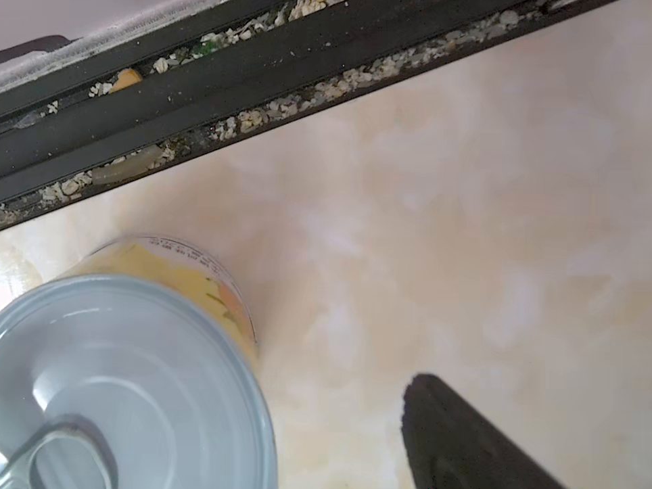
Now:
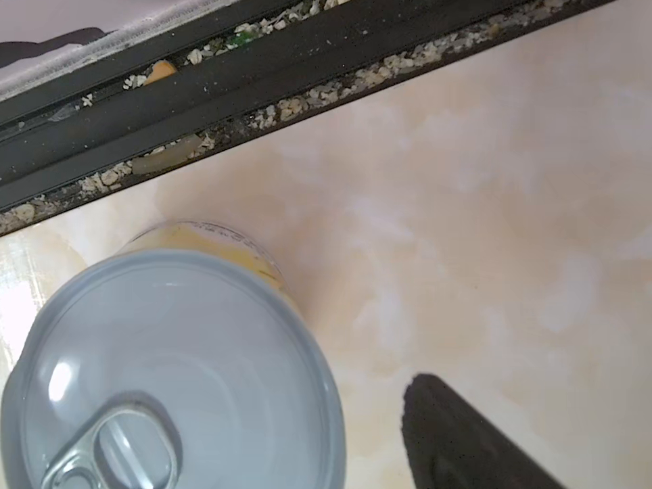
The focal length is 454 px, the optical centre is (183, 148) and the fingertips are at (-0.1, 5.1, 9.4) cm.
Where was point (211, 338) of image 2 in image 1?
[146, 363]
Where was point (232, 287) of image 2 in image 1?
[168, 311]
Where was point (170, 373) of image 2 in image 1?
[106, 398]
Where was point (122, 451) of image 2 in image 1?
[58, 475]
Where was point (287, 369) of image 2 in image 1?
[222, 393]
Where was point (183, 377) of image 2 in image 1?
[119, 401]
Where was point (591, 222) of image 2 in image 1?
[536, 240]
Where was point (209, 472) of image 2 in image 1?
out of view
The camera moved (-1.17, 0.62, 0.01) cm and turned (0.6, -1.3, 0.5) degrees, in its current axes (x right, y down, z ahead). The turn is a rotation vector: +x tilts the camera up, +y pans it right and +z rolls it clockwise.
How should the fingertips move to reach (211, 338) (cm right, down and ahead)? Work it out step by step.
Match in image 1: (146, 363)
Lens distortion: small
Corrected for the turn = (146, 363) rotated by (-0.6, 1.3, -0.5) degrees = (158, 369)
Disparity in x = 158 − 211 = -53 px
Pixels from centre = 158 − 183 = -25 px
Depth = (focal length × move right − pixels from centre × move ahead) / disparity = (454 × (-1.17) − (-25) × 0.01) / (-53) = (-531.18 − (-0.25)) / (-53) = -530.93 / (-53) = 10.0 cm
Right of the camera ≈ 0.6 cm
Down from the camera ≈ 3.9 cm
Offset = (right, down, depth) − fingertips = (0.6, 3.9, 10.0) − (-0.1, 5.1, 9.4) = (0.7, -1.2, 0.6) cm
If I closed now, would that point be between the fingertips? maybe
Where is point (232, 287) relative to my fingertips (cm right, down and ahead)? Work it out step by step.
Match in image 1: (168, 311)
Lens distortion: small
Corrected for the turn = (168, 311) rotated by (-0.6, 1.3, -0.5) degrees = (180, 316)
Disparity in x = 180 − 232 = -52 px
Pixels from centre = 180 − 183 = -3 px
Depth = (focal length × move right − pixels from centre × move ahead) / disparity = (454 × (-1.17) − (-3) × 0.01) / (-52) = (-531.18 − (-0.03)) / (-52) = -531.15 / (-52) = 10.2 cm
Right of the camera ≈ 1.1 cm
Down from the camera ≈ 2.9 cm
Offset = (right, down, depth) − fingertips = (1.1, 2.9, 10.2) − (-0.1, 5.1, 9.4) = (1.2, -2.2, 0.8) cm
If I closed now, would that point be between the fingertips? no
